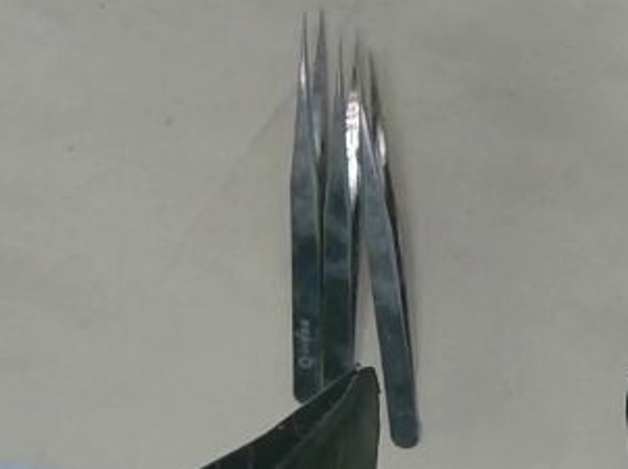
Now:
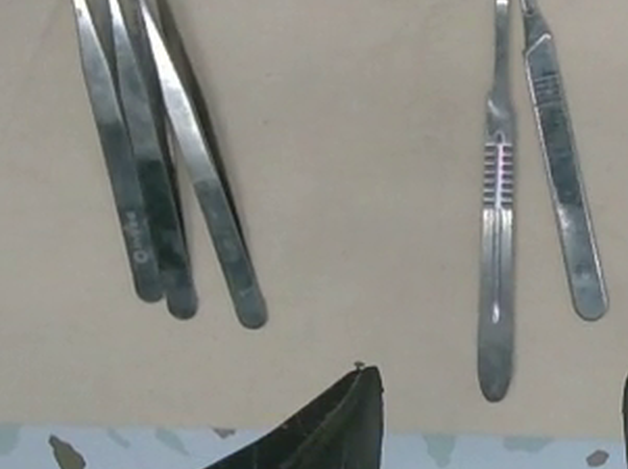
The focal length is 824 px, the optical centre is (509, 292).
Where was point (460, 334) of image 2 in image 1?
out of view
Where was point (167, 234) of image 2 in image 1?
[339, 347]
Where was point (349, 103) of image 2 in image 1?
[546, 252]
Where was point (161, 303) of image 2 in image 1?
hidden
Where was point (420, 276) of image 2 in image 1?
[582, 425]
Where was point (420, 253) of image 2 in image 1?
[587, 404]
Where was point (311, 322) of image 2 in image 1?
[463, 450]
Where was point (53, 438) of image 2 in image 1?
out of view
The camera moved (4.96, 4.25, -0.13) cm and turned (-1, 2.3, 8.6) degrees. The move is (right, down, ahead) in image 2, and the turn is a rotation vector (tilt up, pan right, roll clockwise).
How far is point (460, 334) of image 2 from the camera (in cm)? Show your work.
In image 1: out of view, so can't triangulate
Depth by eye: about 28.7 cm
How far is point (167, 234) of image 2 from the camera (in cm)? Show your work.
In image 1: (339, 347)
Lens distortion: small
Without the rotation = (339, 347) rotated by (1, -2.3, -8.6) degrees = (314, 361)
Disparity in x = 314 - 167 = 147 px
Pixels from centre = 314 - 509 = -195 px
Depth = (focal length * move right - pixels from centre * move ahead) / disparity = (824 * 4.96 - (-195) * (-0.13)) / 147 = (4087.04 - 25.35) / 147 = 4061.69 / 147 = 27.6 cm
